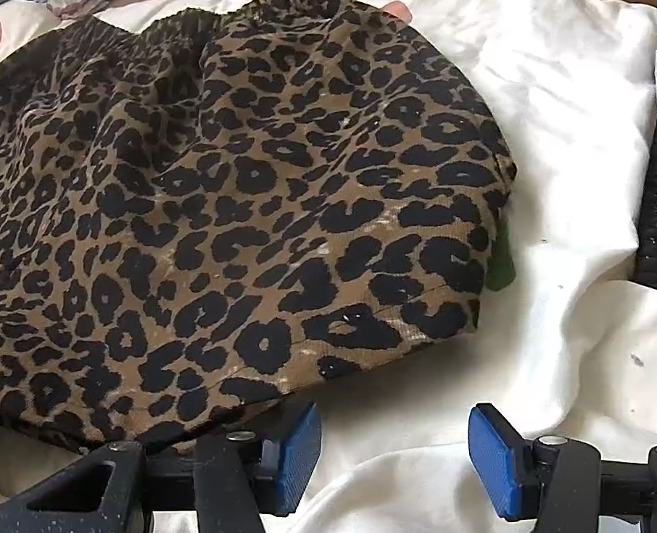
Measured from the camera, the spot at column 36, row 384 is 0.22 m away.
Behind the spot at column 303, row 151, at a greater camera distance, sits the spot at column 228, row 17, by 0.12 m.
The range from the camera to the spot at column 644, row 143 is 0.24 m.
Looking through the camera, the spot at column 580, row 457 is about 0.08 m away.
Measured from the camera, the closer of the spot at column 133, row 423 and the spot at column 509, row 454 is the spot at column 509, row 454.
